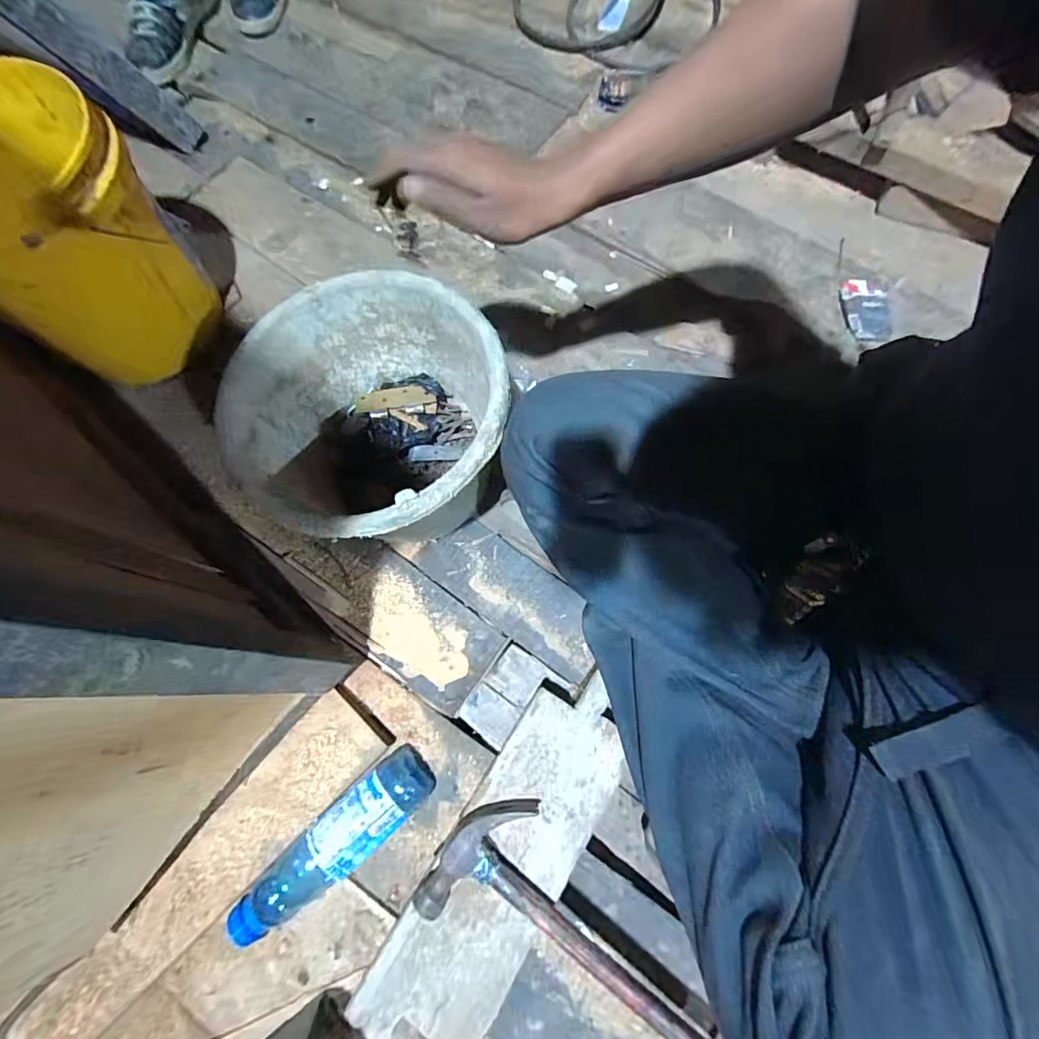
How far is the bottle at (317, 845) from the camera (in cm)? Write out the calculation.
Edge pixels: (233, 944), (424, 759)
True size ~ 27.2 cm
Size in the image = sqrt((424 - 233)**2 + (944 - 759)**2) = 266 px
Focal length ~ 490 px
Depth = focal length * true size / size in the image = 490 * 27.2 / 266 = 50.1 cm
